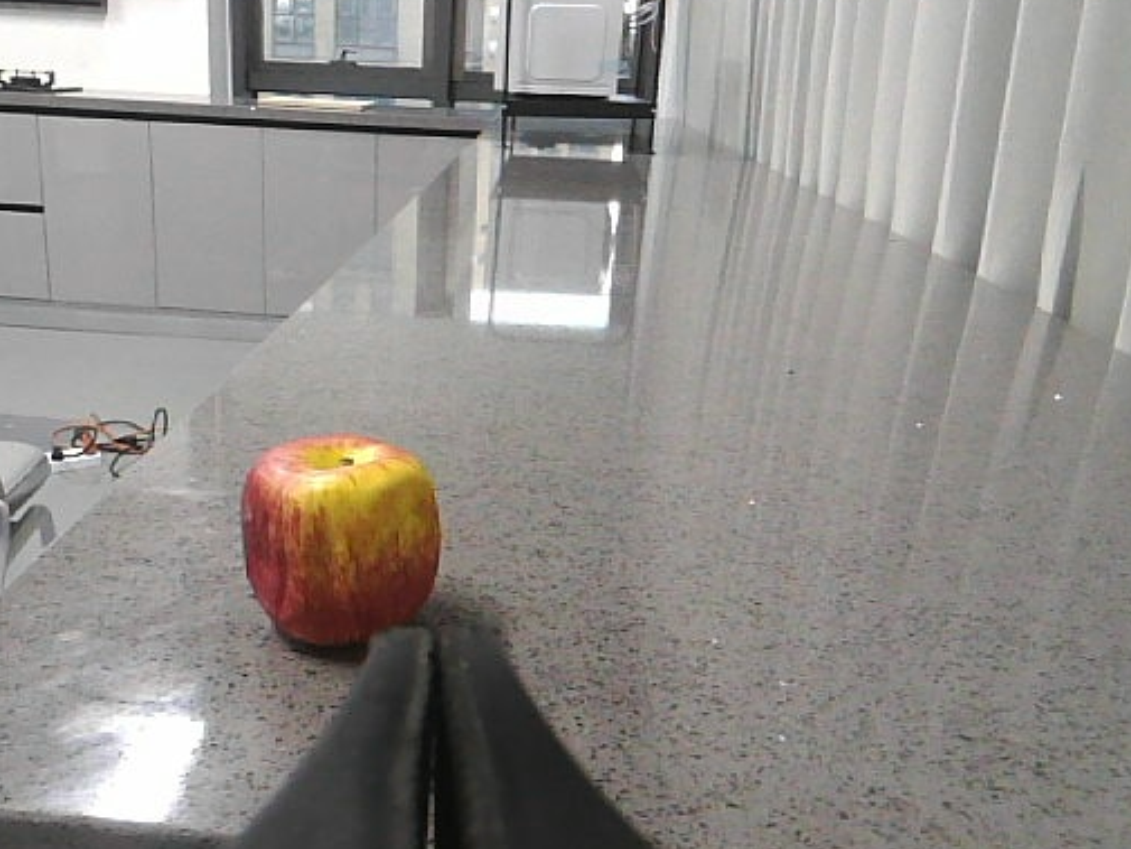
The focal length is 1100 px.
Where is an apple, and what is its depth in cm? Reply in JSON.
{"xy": [341, 538], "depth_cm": 36.6}
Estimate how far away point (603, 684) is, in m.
0.38
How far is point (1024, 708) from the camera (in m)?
0.37
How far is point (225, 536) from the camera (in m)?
0.48
